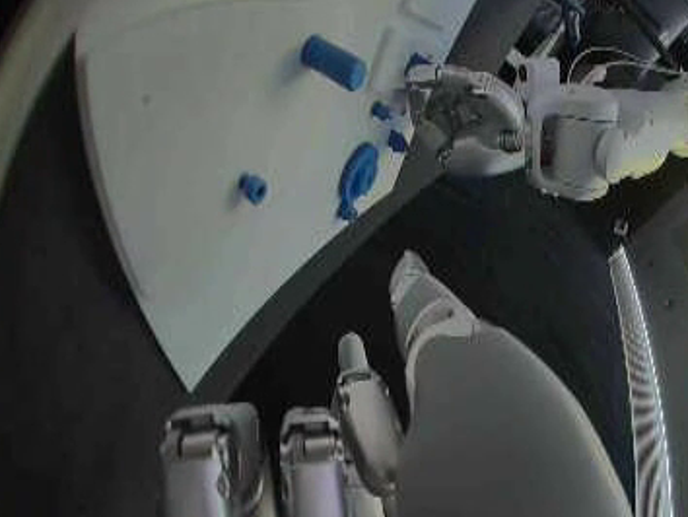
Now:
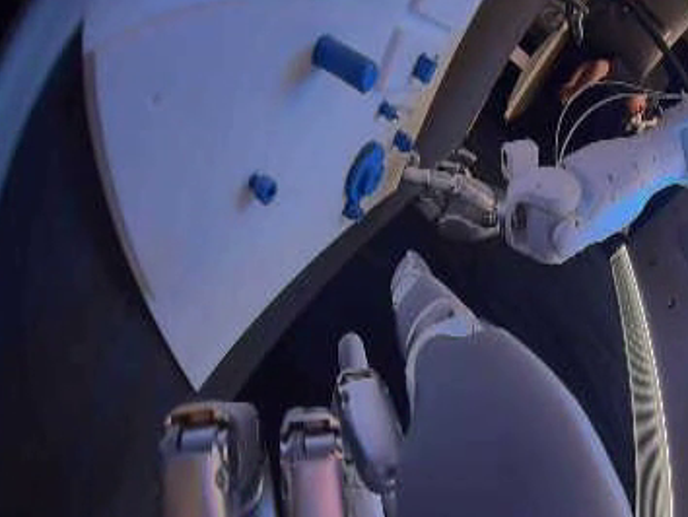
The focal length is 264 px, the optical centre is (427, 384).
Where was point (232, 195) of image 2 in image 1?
[222, 196]
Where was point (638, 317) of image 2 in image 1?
[636, 317]
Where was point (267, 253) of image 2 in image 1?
[259, 254]
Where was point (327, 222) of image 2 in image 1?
[321, 223]
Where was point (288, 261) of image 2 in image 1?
[282, 262]
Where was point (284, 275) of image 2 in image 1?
[278, 276]
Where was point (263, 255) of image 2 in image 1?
[255, 256]
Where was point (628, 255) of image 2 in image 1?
[626, 257]
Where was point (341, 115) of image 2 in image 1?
[332, 116]
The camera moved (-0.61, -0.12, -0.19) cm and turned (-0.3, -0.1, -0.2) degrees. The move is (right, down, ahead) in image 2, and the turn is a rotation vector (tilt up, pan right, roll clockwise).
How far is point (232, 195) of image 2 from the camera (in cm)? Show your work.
Same point in image 1: (222, 196)
Lens distortion: too large to triangulate
Depth by eye ≈ 11.6 cm
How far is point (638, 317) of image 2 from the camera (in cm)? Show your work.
Same point in image 1: (636, 317)
Lens distortion: too large to triangulate
Depth by eye ≈ 187.3 cm
